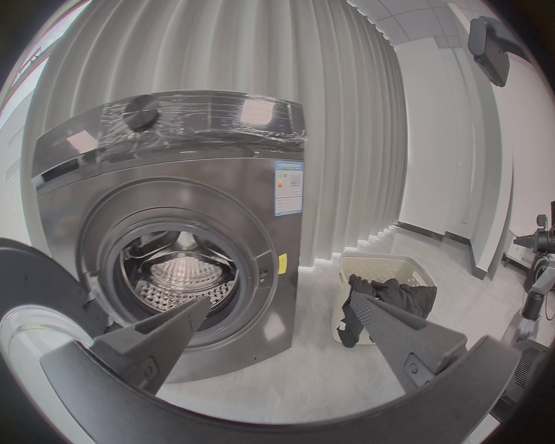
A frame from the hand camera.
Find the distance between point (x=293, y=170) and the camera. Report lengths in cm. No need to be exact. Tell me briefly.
Seen from the camera, point (x=293, y=170) lies at a depth of 29 cm.

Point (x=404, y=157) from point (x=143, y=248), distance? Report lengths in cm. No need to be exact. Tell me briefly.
Straight-line distance, point (x=404, y=157) to point (x=143, y=248): 266 cm.

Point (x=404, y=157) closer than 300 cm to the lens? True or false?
True.

